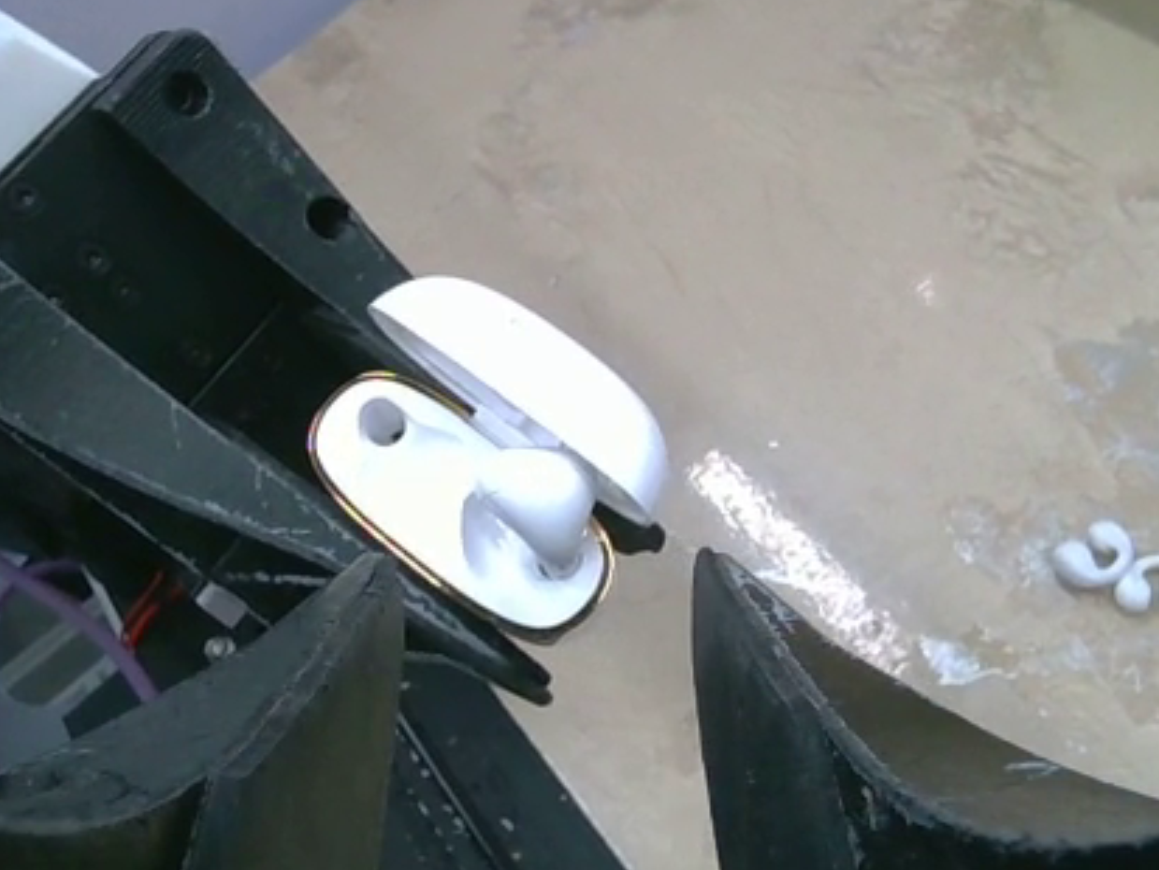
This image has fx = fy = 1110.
[request] gripper aperture needed for the white earbud at (540, 495) in metres? Tell me briefly.
[reply] 0.018 m
[request] real length of the lid in metres? Tell me briefly.
[reply] It's about 0.049 m long.
[request] i need the depth for the charging case
Measure in metres. Tell me briefly.
[reply] Close to 0.171 m.
